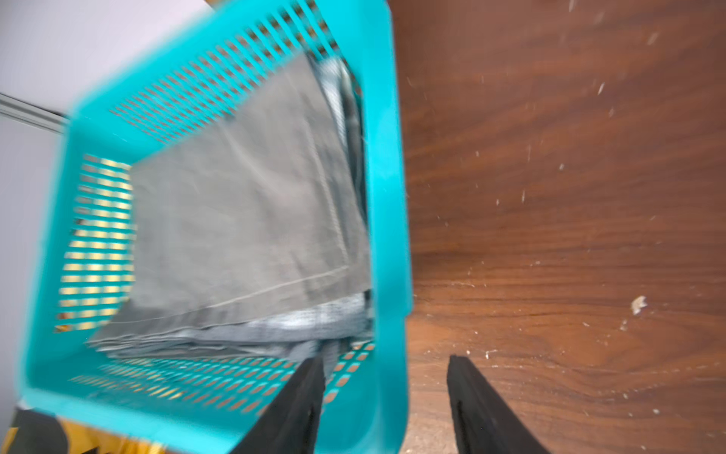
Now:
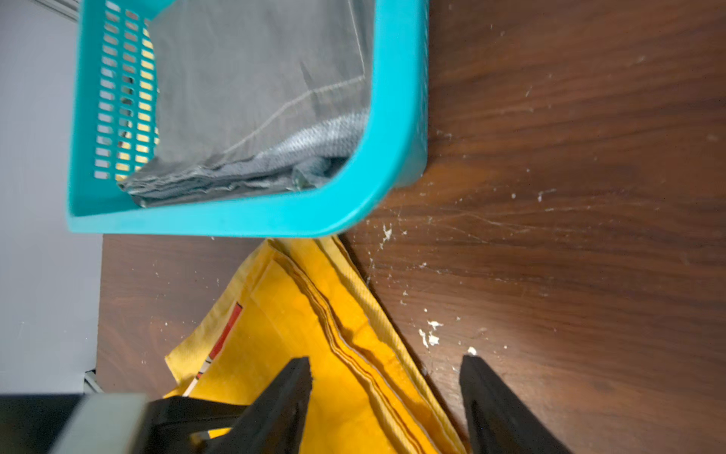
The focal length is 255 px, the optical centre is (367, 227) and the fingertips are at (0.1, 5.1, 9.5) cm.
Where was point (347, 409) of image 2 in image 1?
out of view
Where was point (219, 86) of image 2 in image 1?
[204, 240]
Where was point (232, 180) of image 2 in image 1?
[222, 343]
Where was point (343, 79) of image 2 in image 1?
[330, 269]
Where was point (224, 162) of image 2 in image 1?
[213, 323]
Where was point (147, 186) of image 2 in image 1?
[122, 343]
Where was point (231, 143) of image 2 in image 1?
[219, 300]
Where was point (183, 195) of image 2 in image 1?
[164, 350]
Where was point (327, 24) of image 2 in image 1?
[315, 227]
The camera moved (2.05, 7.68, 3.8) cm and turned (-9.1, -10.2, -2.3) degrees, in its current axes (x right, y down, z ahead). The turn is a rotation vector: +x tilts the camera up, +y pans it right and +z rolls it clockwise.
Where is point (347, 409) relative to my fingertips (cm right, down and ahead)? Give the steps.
Same point in image 1: out of view, so can't triangulate
Estimated depth ≈ 18.9 cm
Right of the camera ≈ -1.6 cm
Down from the camera ≈ 12.6 cm
From the fingertips = (right, down, depth) - fingertips = (-1.6, 12.6, 18.9) - (0.1, 5.1, 9.5) = (-1.7, 7.5, 9.4) cm
Is that point where the fingertips would close? no
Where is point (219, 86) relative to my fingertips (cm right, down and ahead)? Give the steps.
Same point in image 1: (204, 240)
Lens distortion: small, but non-square pixels can throw off triangulation
Estimated depth ≈ 19.9 cm
Right of the camera ≈ -11.7 cm
Down from the camera ≈ -10.3 cm
From the fingertips = (right, down, depth) - fingertips = (-11.7, -10.3, 19.9) - (0.1, 5.1, 9.5) = (-11.8, -15.4, 10.4) cm
Is that point where the fingertips would close? no
